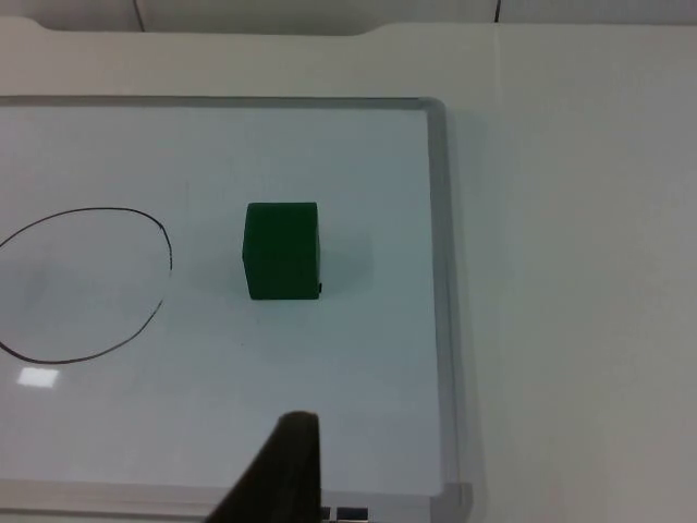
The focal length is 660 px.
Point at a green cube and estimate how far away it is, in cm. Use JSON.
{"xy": [281, 250], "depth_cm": 43.0}
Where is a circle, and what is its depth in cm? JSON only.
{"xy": [166, 256], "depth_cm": 50.0}
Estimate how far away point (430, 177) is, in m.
0.54
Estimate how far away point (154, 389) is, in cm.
42.9
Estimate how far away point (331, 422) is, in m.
0.41
